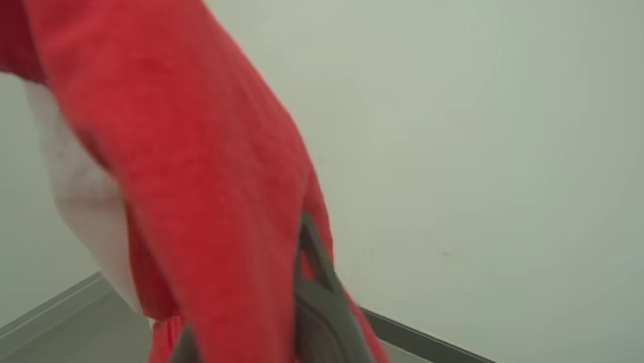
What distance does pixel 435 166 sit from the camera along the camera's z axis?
2.081 feet

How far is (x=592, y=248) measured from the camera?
54.3 cm

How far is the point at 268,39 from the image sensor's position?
73.5cm

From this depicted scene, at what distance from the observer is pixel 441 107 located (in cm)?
60.1

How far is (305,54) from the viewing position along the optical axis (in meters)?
0.704

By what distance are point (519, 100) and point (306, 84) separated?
1.034 ft

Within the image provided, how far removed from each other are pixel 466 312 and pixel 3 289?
76.7cm

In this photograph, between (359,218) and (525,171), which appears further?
(359,218)

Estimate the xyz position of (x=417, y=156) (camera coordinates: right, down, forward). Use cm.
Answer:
(13.3, -3.4, 64.6)

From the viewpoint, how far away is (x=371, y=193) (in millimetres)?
716

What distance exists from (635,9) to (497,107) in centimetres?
15.9

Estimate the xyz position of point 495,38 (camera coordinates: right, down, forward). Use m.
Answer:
(0.196, -0.161, 0.533)

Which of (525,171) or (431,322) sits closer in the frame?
(525,171)

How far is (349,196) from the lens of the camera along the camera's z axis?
74.6cm

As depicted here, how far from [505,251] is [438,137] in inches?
6.96

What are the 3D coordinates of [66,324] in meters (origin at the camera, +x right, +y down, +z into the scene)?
(-0.493, 0.276, 0.822)

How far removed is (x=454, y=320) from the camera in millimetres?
703

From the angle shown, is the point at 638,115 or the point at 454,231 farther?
the point at 454,231

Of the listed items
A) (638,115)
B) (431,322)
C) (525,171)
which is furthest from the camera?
(431,322)

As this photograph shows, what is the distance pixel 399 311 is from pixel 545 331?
0.752ft

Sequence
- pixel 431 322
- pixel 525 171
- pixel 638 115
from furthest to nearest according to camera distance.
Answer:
pixel 431 322 > pixel 525 171 > pixel 638 115

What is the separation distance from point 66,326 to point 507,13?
891mm

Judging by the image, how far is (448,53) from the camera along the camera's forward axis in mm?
571
